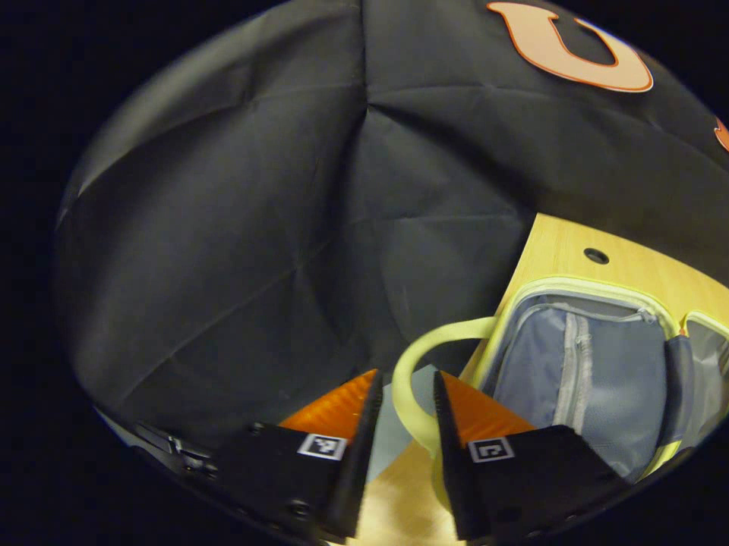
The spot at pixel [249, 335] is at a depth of 500 mm.
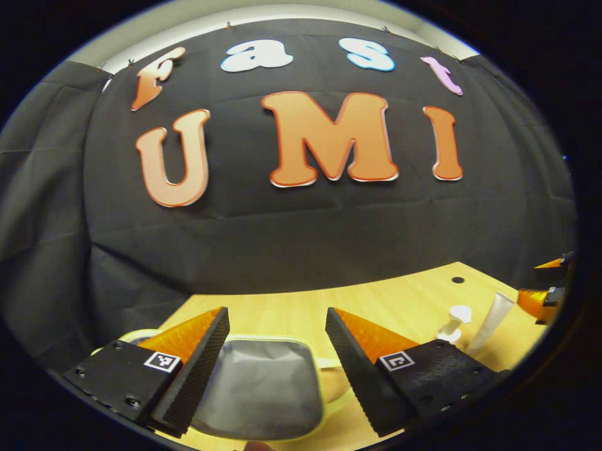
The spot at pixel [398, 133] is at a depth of 512 mm.
